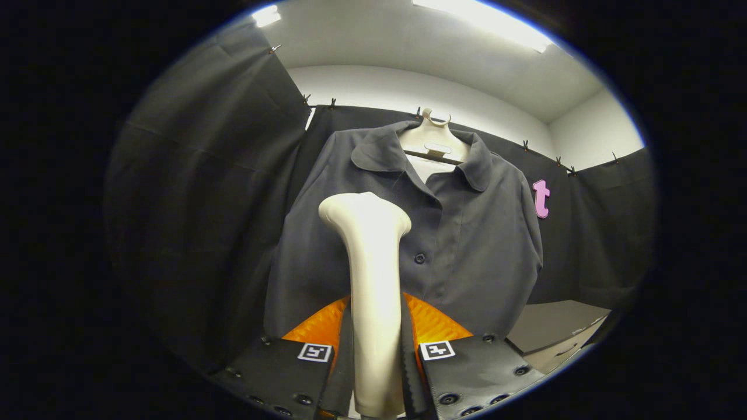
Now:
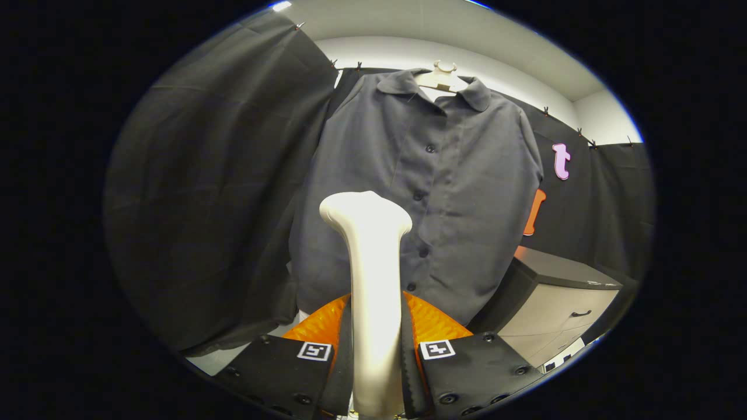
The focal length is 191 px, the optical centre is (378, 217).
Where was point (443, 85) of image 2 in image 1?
[436, 151]
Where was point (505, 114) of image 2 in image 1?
[506, 189]
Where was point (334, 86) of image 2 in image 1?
[305, 128]
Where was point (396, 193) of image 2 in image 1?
hidden
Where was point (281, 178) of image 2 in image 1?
[247, 239]
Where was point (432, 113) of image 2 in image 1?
[423, 203]
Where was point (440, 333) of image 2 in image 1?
on the gripper
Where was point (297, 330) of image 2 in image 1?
on the gripper
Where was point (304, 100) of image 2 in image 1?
[271, 147]
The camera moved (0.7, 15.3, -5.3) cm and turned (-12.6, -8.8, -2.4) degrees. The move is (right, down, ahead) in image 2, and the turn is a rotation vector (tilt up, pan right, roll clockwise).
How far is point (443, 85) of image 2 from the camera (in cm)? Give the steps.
Match in image 1: (436, 151)
Lens distortion: too large to triangulate
Depth ~ 31.9 cm
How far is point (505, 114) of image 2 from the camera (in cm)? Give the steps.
Match in image 1: (506, 189)
Lens distortion: too large to triangulate
Depth ~ 29.4 cm
